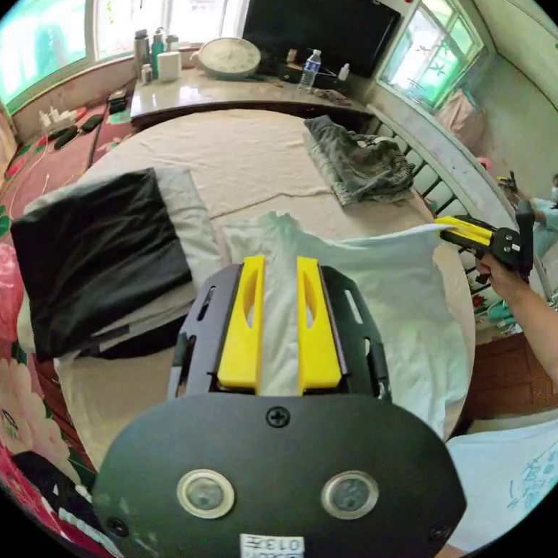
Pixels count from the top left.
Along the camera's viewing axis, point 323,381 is 6.5 centimetres out.
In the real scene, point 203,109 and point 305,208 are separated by 72.7 centimetres, point to point.
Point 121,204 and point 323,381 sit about 47.6 centimetres from each other.
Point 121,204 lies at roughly 33.3 centimetres from the camera.
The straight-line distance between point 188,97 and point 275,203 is 79.1 centimetres.
